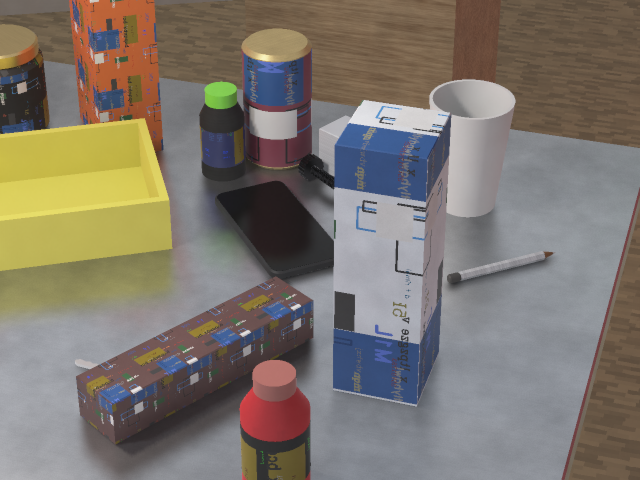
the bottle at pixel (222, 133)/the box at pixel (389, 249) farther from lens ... the bottle
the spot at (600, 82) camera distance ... 12 feet
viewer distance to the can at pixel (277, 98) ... 5 feet
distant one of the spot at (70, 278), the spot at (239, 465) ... the spot at (70, 278)
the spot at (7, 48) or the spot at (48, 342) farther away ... the spot at (7, 48)
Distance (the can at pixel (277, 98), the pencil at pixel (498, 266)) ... 1 foot
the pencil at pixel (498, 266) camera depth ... 4 feet
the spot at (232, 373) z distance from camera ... 4 feet
